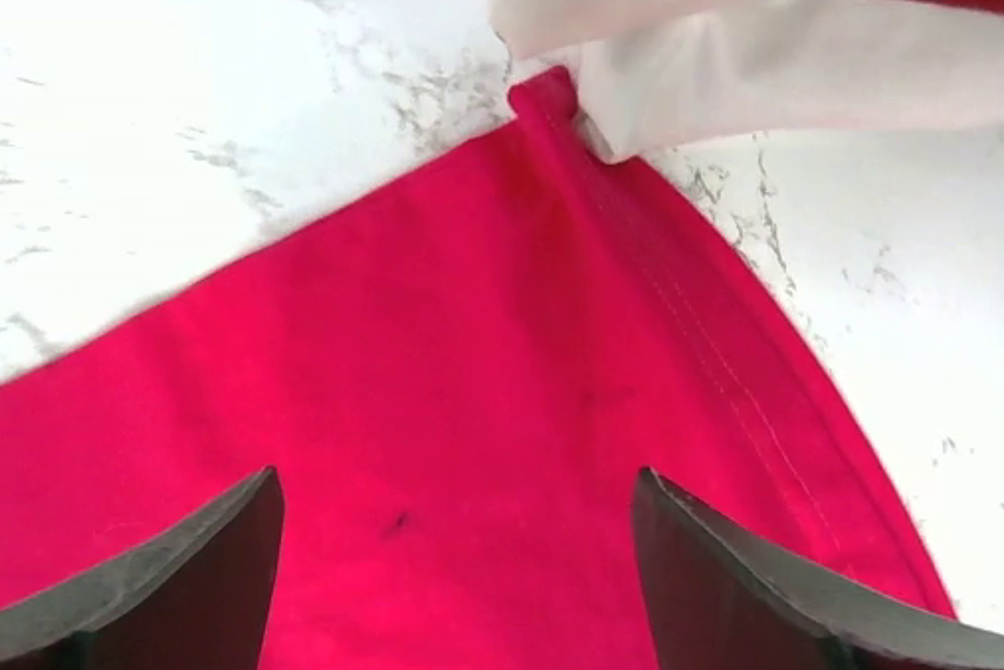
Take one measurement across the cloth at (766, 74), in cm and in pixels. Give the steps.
True size ≈ 11.4 cm
Opposite edges: (492, 19), (998, 121)
Apparent size = √((998 − 492)² + (121 − 19)²) = 516 px
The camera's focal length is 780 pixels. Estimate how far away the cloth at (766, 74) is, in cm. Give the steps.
Depth = focal length × true size ÷ apparent size = 780 × 11.4 ÷ 516 = 17.2 cm
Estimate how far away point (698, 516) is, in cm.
11.7
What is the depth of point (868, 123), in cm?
17.5
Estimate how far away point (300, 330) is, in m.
0.251
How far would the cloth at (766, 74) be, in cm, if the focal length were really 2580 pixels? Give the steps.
Depth = focal length × true size ÷ apparent size = 2580 × 11.4 ÷ 516 = 57.0 cm
